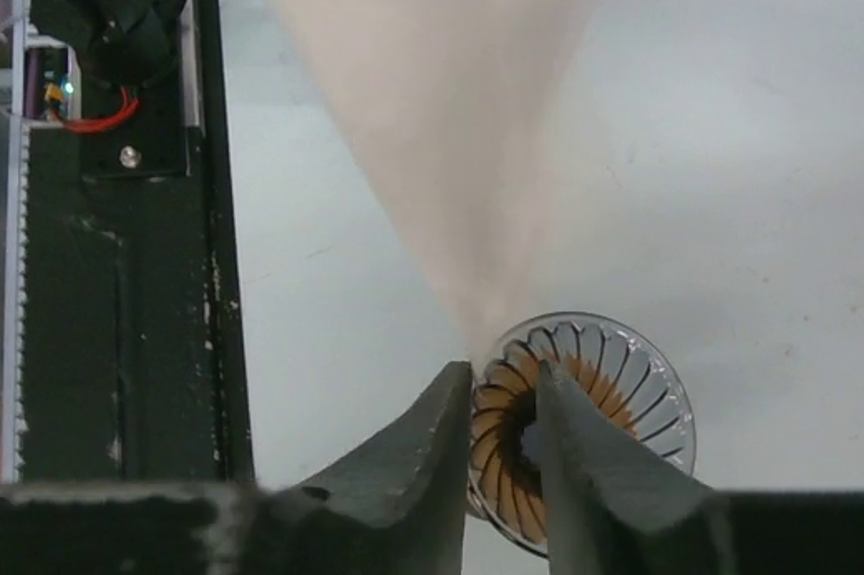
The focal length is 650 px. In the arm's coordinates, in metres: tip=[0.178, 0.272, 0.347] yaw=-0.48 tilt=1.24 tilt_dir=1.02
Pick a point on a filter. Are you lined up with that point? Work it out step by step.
Filter: at (624, 373)
Spot straight below the gripper: (417, 481)
Offset right in the picture ≈ 0.088 m
Offset up in the picture ≈ 0.039 m
Picture right, in the arm's axes = (cos(yaw), sin(yaw)) = (cos(-0.48), sin(-0.48)) = (0.887, -0.462)
Picture up, in the arm's axes = (-sin(yaw), cos(yaw)) = (0.462, 0.887)
Move = offset right × picture right + offset up × picture up = 0.088 × (0.887, -0.462) + 0.039 × (0.462, 0.887) = (0.096, -0.006) m
New position = tip + move = (0.178, 0.272) + (0.096, -0.006) = (0.274, 0.266) m
Length of the move = √(0.096² + (-0.006)²) = 0.096 m
Lined up (within 0.02 m)? 0.096 ≥ 0.02, so no
